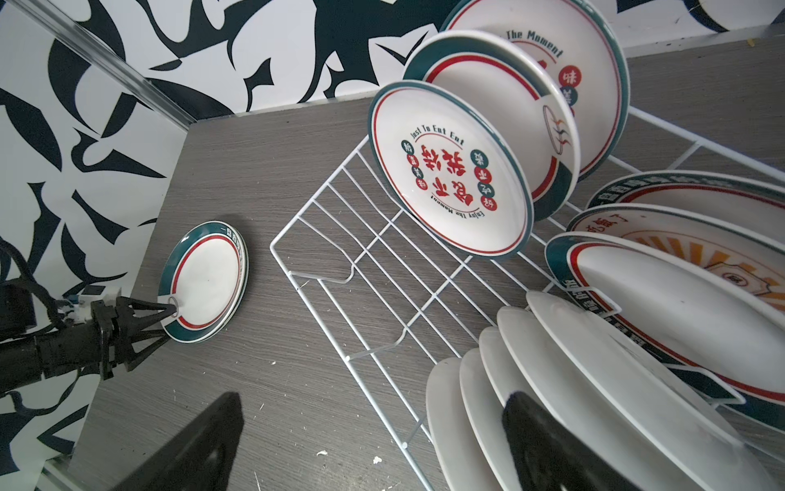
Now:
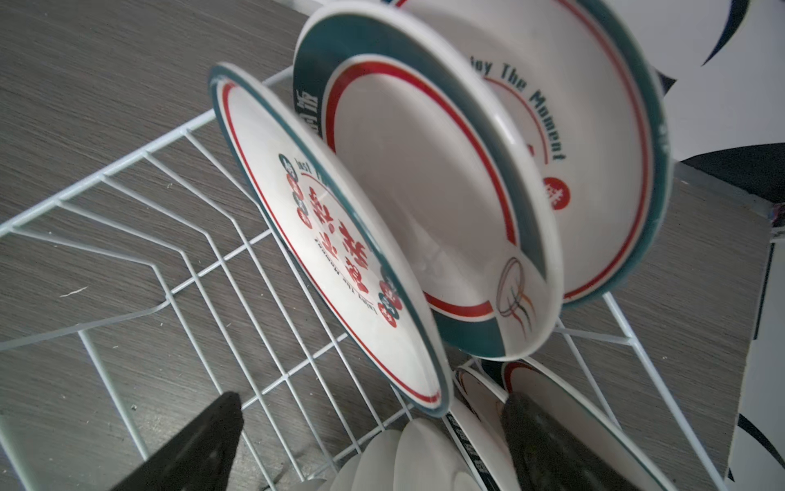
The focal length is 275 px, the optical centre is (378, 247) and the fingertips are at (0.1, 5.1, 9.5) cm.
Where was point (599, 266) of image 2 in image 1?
[614, 97]
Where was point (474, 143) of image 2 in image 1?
[501, 67]
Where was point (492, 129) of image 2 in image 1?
[506, 51]
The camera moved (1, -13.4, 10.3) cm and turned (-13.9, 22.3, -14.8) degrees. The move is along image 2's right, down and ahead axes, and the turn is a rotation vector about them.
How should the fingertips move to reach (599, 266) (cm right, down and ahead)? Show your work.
Same point in image 1: (614, 97)
Lens distortion: small, but non-square pixels can throw off triangulation
Depth by eye ≈ 13.7 cm
Right of the camera = (x − centre x) × depth / focal length = (599 − 378) × 13.7 / 275 = 11.0 cm
Down from the camera = (y − centre y) × depth / focal length = (266 − 247) × 13.7 / 275 = 0.9 cm
Offset = (right, down, depth) − fingertips = (11.0, 0.9, 13.7) − (0.1, 5.1, 9.5) = (10.9, -4.2, 4.2) cm
Between the fingers? no
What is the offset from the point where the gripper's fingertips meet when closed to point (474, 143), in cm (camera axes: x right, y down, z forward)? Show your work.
Same point in image 1: (501, 67)
Lens distortion: small, but non-square pixels can throw off triangulation
Depth by eye ≈ 10.3 cm
Right of the camera ≈ 3.6 cm
Down from the camera ≈ -3.6 cm
Offset = (right, down, depth) − fingertips = (3.6, -3.6, 10.3) − (0.1, 5.1, 9.5) = (3.5, -8.7, 0.8) cm
Between the fingers? no
